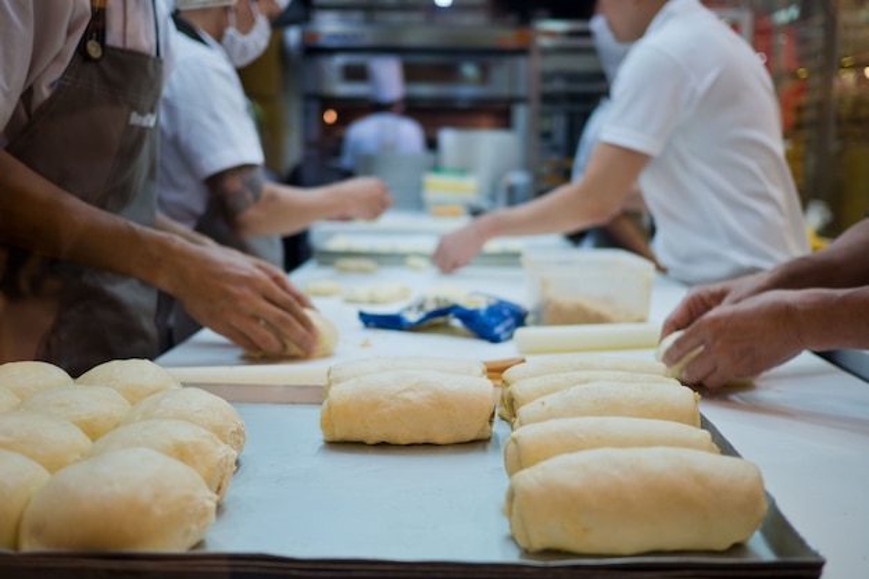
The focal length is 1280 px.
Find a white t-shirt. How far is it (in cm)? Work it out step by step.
Location: (201, 127)
Edge pixels: (190, 227), (211, 38)
Size in pixels = √((211 - 190)² + (227 - 38)²) = 190 px
Actual size ≈ 45.0 cm
Distance = focal length · actual size / size in pixels = 1280 · 45.0 / 190 = 303.2 cm
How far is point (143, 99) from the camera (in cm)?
247.8
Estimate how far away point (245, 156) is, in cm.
308.2
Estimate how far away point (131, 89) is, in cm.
242.9
